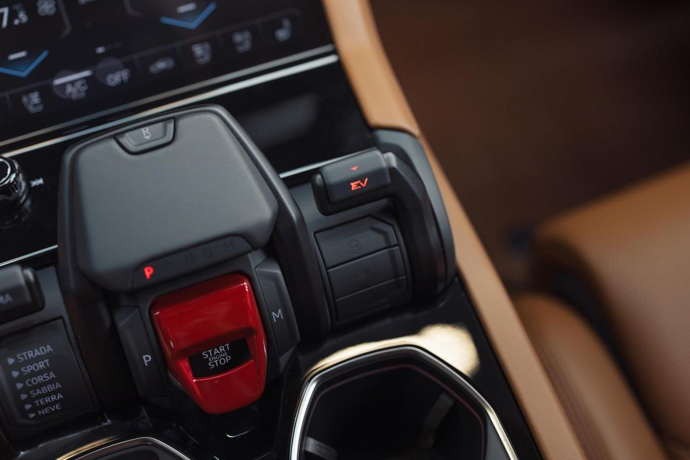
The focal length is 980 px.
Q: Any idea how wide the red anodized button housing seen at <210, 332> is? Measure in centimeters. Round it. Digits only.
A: 5
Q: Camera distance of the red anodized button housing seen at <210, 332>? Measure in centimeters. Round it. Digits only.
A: 44
